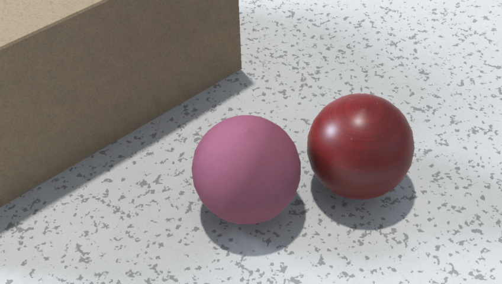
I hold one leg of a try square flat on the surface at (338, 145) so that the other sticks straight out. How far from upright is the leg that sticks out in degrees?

About 50°

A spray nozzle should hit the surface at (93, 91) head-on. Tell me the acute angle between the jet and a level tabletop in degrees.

About 0°

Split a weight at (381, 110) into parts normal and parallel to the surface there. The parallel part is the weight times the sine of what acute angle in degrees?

About 20°

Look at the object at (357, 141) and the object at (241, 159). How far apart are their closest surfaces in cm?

About 0.5 centimetres

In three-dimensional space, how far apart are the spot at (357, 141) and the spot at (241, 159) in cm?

About 4.4 centimetres

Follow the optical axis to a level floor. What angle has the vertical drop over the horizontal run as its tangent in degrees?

About 45°

